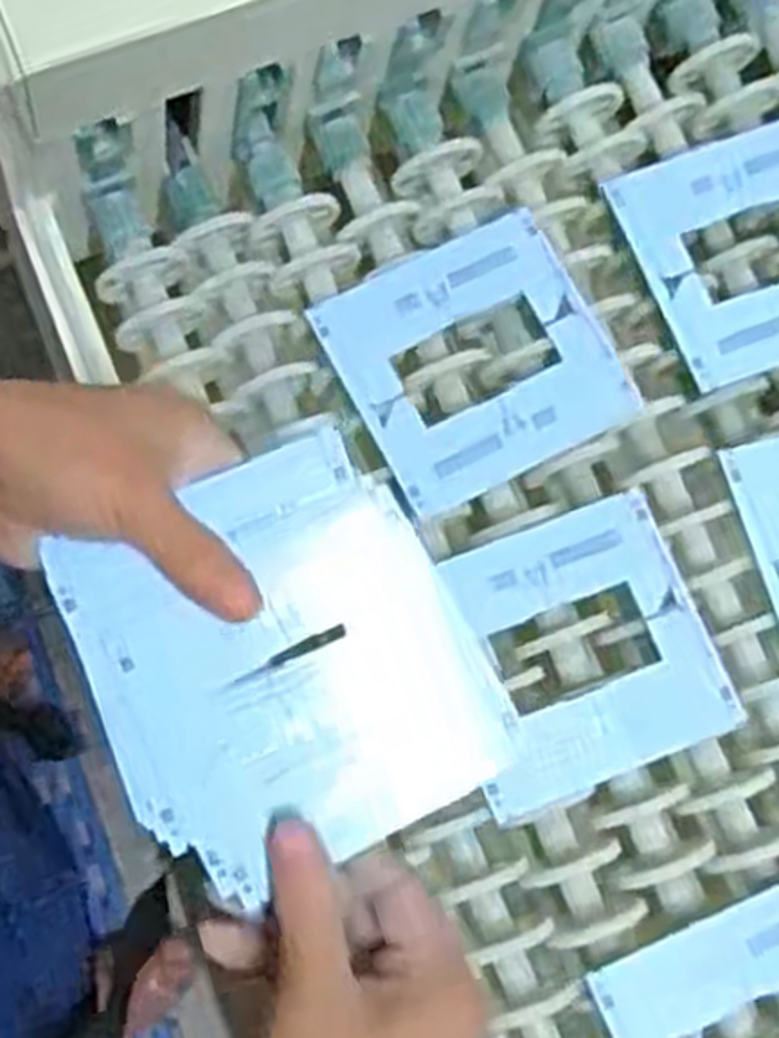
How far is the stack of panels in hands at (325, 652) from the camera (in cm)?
42.9
